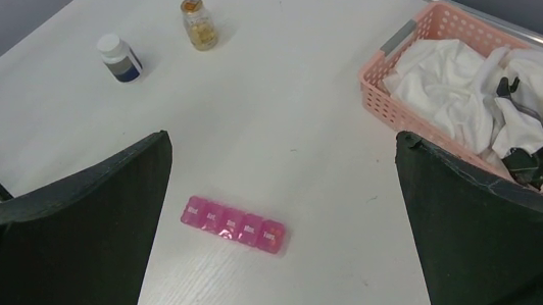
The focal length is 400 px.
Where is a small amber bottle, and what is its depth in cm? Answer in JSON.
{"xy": [199, 24], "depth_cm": 68.6}
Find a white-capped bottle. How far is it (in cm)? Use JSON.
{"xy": [120, 57], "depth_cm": 65.6}
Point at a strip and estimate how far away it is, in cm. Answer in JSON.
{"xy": [234, 224], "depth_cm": 53.4}
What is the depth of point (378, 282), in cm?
50.2
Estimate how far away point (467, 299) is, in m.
0.09
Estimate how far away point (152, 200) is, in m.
0.13
